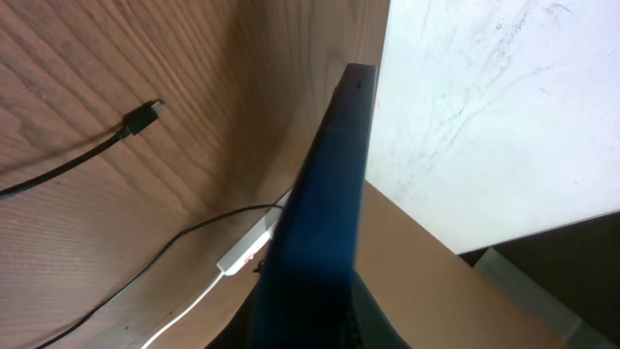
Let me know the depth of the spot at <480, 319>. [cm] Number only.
80.6

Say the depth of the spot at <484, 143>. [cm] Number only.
46.4

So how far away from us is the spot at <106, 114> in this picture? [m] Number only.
0.204

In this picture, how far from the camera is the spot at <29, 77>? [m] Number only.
0.159

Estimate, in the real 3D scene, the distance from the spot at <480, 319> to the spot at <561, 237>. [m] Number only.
0.336

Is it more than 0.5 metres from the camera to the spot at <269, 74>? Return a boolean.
False

